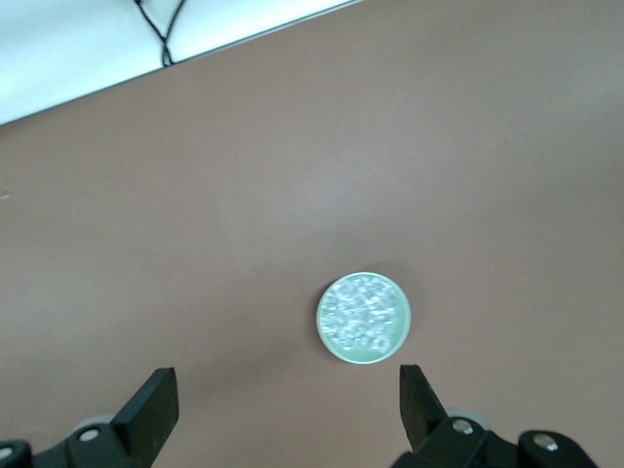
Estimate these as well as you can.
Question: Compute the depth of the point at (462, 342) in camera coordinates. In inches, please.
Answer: 23.9 inches.

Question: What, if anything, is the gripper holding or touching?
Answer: Nothing.

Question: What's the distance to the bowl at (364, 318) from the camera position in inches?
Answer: 22.0 inches.

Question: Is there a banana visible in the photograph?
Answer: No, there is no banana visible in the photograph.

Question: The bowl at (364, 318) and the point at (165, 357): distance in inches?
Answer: 12.3 inches.

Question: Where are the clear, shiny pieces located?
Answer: The clear, shiny pieces are inside the round, pale green container.

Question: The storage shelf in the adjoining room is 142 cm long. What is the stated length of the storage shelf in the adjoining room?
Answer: The stated length of the storage shelf is 142 cm.

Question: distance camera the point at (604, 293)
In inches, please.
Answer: 24.5 inches.

